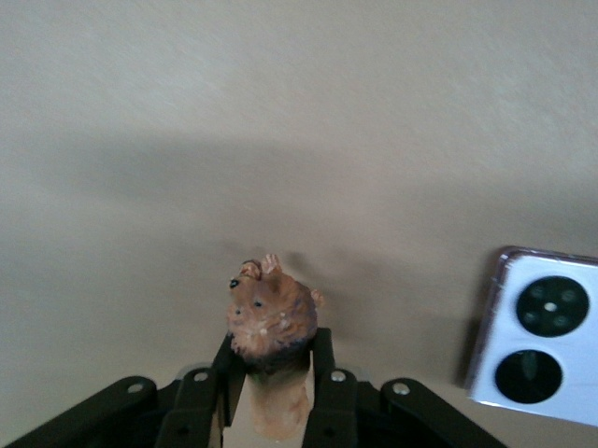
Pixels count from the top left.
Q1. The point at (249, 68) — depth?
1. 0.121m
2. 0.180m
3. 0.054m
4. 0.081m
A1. 2

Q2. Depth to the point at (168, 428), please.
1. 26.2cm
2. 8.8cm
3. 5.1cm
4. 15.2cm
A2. 2

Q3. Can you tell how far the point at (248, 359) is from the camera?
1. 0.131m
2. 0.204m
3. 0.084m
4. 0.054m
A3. 1

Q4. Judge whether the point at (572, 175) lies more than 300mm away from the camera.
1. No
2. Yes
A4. 1

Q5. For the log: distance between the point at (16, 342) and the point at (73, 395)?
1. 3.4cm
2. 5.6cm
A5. 2

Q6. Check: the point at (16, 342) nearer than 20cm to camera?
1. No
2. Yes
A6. 1

